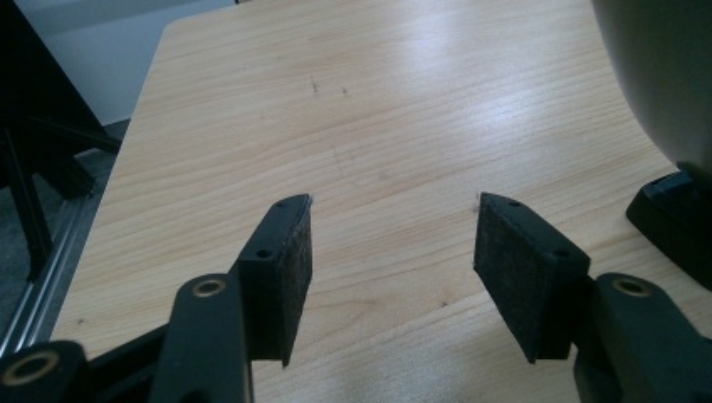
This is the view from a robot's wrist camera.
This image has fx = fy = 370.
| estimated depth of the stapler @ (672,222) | 136 millimeters. |
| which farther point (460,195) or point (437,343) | Point (460,195). |
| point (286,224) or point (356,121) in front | Point (286,224). |
